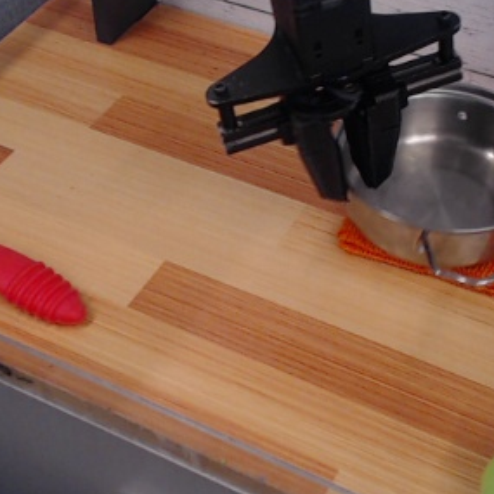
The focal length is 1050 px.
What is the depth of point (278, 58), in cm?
41.0
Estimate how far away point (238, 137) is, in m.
0.413
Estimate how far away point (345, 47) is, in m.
0.392
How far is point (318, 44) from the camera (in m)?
0.387
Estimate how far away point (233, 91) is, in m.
0.401
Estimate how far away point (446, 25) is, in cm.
40.8
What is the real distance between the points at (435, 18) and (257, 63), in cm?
7.2
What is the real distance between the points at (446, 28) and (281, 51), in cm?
6.4
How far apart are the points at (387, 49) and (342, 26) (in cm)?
2.6
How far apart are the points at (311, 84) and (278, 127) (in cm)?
2.6
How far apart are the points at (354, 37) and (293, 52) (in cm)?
3.1
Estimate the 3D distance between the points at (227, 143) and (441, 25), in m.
0.095
